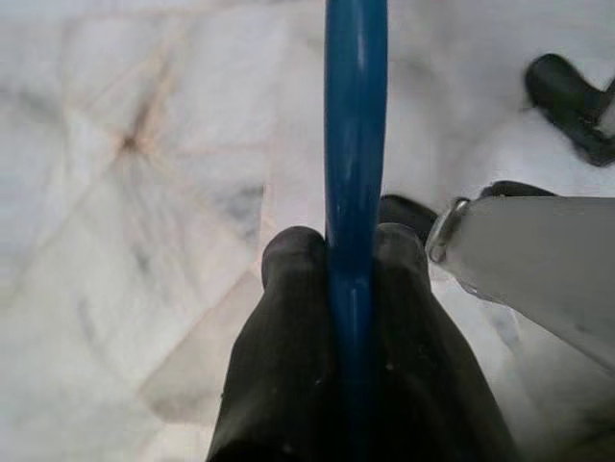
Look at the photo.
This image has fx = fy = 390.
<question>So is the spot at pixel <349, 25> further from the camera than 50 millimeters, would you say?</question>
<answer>Yes.</answer>
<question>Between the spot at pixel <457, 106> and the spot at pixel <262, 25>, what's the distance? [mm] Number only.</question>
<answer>344</answer>
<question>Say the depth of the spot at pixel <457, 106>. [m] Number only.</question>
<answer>0.614</answer>
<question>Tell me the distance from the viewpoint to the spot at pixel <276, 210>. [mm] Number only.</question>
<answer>659</answer>
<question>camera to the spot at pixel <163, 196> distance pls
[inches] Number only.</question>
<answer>26.8</answer>
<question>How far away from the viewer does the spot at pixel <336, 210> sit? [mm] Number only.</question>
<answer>69</answer>
